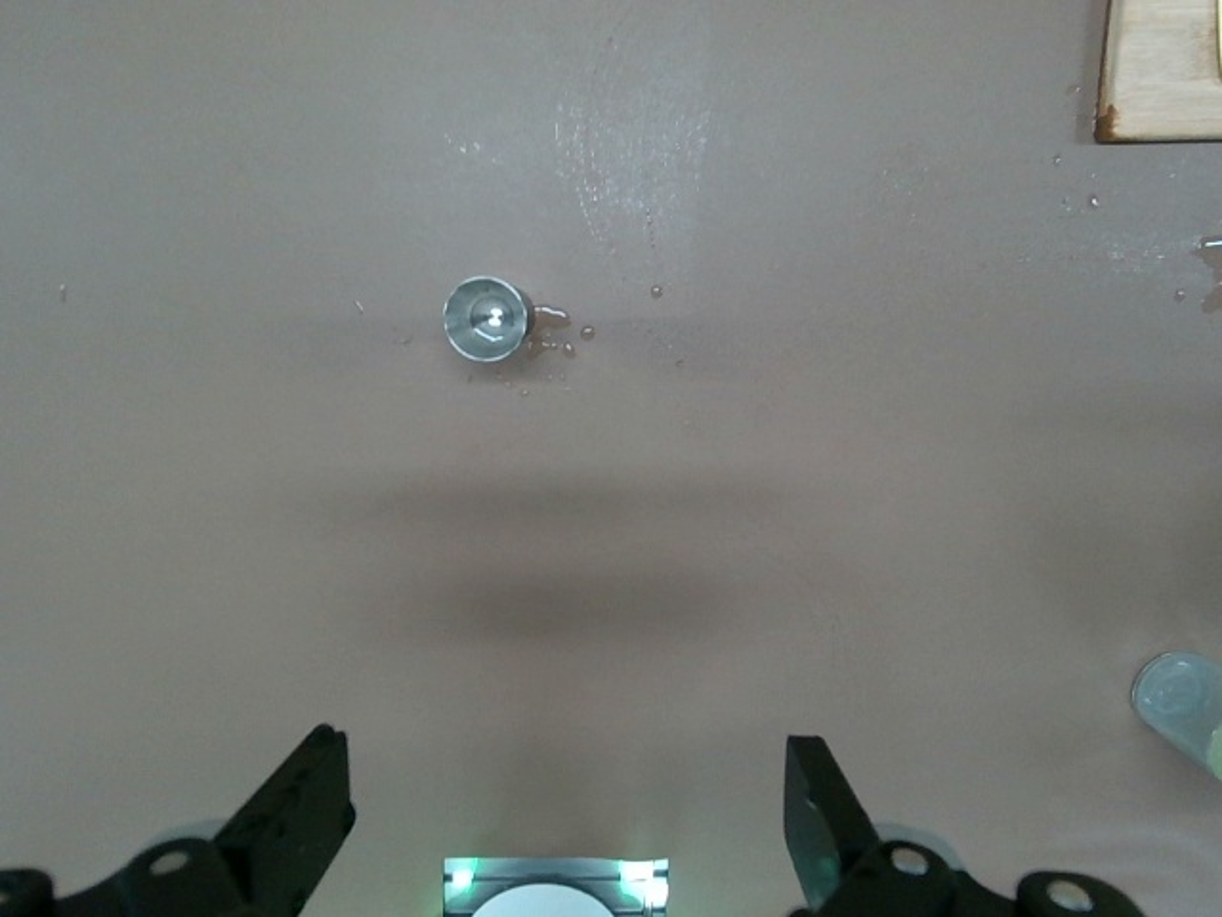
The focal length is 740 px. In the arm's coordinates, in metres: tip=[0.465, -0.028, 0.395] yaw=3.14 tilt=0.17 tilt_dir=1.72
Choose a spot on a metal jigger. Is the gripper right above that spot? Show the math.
Metal jigger: at (485, 319)
Where the gripper would land: (588, 413)
Gap right in the picture ≈ -0.055 m
Gap up in the picture ≈ 0.077 m
Picture right, in the arm's axes = (cos(yaw), sin(yaw)) = (cos(3.14), sin(3.14)) = (-1.000, 0.002)
Picture up, in the arm's axes = (-sin(yaw), cos(yaw)) = (-0.002, -1.000)
Move = gap right · picture right + gap up · picture up = -0.055 · (-1.000, 0.002) + 0.077 · (-0.002, -1.000) = (0.055, -0.077) m
Target = tip + move = (0.465, -0.028) + (0.055, -0.077) = (0.520, -0.105) m
Distance to move = √(0.055² + (-0.077)²) = 0.095 m
Lined up (within 0.02 m)? 0.095 ≥ 0.02, so no
